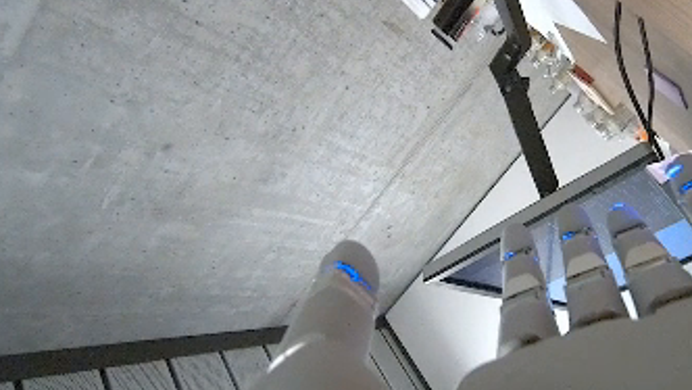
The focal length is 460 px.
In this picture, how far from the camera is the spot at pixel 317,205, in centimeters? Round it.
178 cm or so.
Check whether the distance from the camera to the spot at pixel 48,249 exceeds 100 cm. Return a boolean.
true
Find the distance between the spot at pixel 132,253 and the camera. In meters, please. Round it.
The camera is 1.50 m from the spot at pixel 132,253.
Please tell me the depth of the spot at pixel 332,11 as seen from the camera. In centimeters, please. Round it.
I'd estimate 127 cm.
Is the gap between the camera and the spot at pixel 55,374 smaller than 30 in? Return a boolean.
false
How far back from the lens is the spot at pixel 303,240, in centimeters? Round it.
188 cm, roughly.
